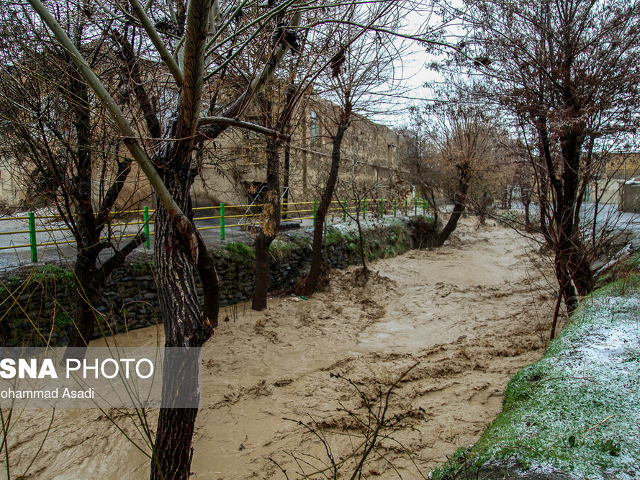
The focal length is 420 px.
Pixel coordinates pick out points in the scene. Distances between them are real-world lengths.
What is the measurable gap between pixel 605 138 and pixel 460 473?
565 cm

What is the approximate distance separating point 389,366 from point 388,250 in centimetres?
921

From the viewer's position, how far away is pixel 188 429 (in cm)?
299

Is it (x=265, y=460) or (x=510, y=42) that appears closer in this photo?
(x=265, y=460)

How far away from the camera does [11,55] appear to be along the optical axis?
4.54 metres

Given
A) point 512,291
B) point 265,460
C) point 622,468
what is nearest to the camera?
point 622,468

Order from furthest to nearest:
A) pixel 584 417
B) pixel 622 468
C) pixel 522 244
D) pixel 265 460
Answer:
pixel 522 244 > pixel 265 460 > pixel 584 417 > pixel 622 468

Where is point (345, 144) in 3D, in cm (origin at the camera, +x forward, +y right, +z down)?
(1536, 92, -353)

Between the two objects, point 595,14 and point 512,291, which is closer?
point 595,14

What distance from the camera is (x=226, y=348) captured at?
7.04 metres

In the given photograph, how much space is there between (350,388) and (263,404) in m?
1.17

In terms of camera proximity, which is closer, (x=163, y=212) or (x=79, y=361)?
(x=163, y=212)

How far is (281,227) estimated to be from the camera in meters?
12.1

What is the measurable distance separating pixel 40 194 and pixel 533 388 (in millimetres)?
5525

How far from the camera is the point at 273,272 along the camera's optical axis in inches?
404

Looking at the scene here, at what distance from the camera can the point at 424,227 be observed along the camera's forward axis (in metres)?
18.3

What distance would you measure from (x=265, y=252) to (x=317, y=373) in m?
3.32

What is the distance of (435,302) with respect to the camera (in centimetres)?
1007

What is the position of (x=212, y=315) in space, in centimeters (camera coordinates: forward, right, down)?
(497, -129, 91)

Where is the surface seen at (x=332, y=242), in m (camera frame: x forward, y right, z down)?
(12.38, 0.38, 0.09)

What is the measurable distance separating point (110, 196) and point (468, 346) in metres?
5.85

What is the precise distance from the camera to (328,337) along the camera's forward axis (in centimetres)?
776

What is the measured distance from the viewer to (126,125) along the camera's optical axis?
108 inches
